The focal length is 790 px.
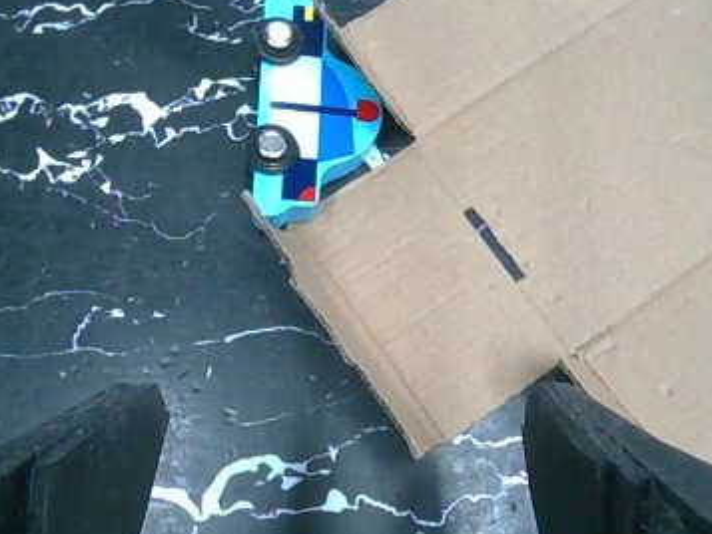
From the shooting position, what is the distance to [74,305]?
25.8 cm

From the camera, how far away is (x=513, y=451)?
24.5cm

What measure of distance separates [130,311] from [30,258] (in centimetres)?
3.9

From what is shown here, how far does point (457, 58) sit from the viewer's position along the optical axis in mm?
283

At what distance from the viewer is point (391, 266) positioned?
0.261 metres

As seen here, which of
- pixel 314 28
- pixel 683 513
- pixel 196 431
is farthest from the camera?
pixel 314 28

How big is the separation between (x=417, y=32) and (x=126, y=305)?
0.140m

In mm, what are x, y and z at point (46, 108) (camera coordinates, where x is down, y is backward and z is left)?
(-55, -278, 107)

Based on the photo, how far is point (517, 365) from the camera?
0.825ft

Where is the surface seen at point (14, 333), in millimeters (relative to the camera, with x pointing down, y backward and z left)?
(22, -255, 110)

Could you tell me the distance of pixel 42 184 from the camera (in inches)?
10.64

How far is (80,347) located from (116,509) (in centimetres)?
13.6

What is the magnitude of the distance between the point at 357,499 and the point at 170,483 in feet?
0.192

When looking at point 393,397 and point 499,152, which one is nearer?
point 393,397

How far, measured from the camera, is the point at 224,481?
0.242 meters

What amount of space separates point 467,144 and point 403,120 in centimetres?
2.4

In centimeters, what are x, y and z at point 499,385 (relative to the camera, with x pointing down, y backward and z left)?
(3.8, -25.0, -4.6)

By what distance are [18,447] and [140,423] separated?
3.4 centimetres

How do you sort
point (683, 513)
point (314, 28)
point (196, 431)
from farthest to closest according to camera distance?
1. point (314, 28)
2. point (196, 431)
3. point (683, 513)

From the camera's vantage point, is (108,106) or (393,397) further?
(108,106)

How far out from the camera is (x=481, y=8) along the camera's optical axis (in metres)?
0.289

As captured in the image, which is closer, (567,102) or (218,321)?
(218,321)

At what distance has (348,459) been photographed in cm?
24.4
